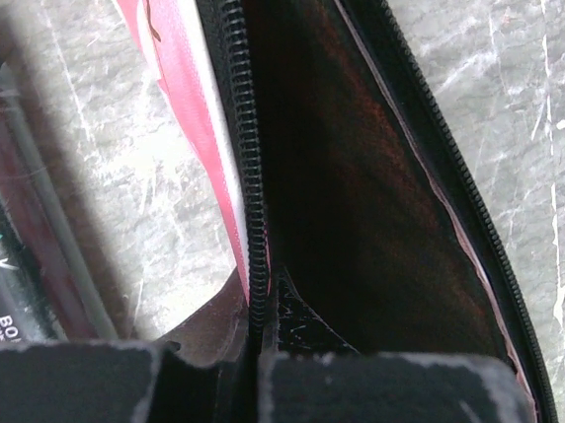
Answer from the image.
Operator: Depth estimate for the point at (195, 335), please.
Options: 12.5 cm | 8.1 cm
Robot: 8.1 cm
Operator: Could you work out the distance between the point at (123, 419) and the point at (42, 123)?
Options: 30.0 cm | 19.8 cm | 8.6 cm | 13.1 cm
Robot: 30.0 cm
Operator: How far is the point at (506, 176) from where the picture was taken?
Options: 16.5 cm | 9.1 cm | 30.1 cm
Robot: 30.1 cm
